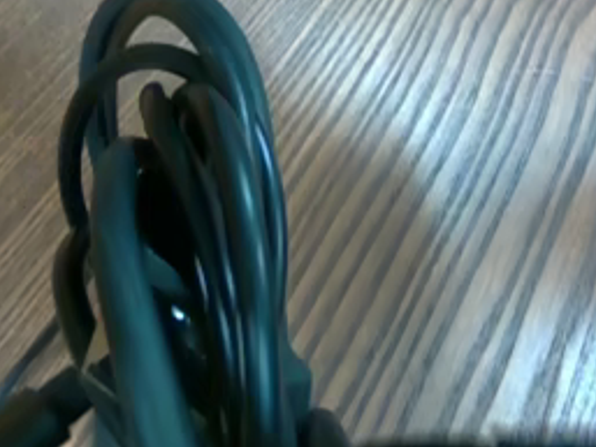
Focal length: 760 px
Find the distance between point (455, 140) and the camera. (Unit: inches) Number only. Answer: 12.0
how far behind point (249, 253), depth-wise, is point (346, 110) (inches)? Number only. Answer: 8.2
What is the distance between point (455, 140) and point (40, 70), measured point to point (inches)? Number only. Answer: 6.4
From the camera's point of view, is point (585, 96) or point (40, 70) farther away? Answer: point (585, 96)
